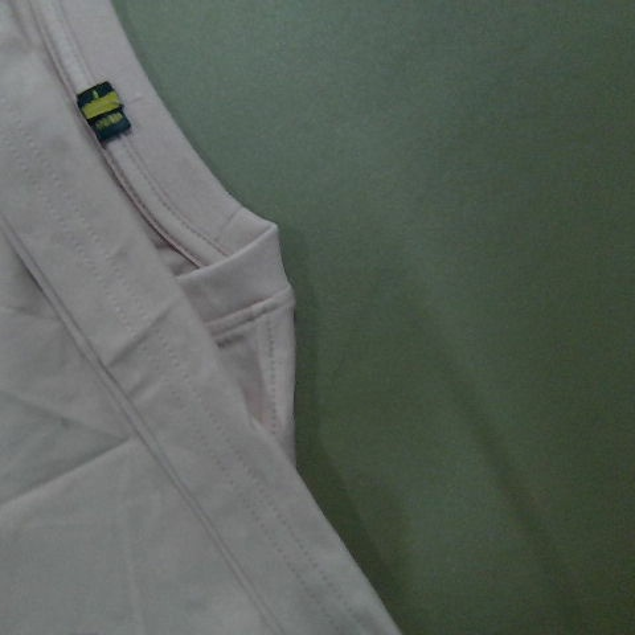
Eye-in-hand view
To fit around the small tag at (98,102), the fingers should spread 1.2 centimeters.
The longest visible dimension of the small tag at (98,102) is 1.6 centimeters.
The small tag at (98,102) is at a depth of 18.6 centimeters.
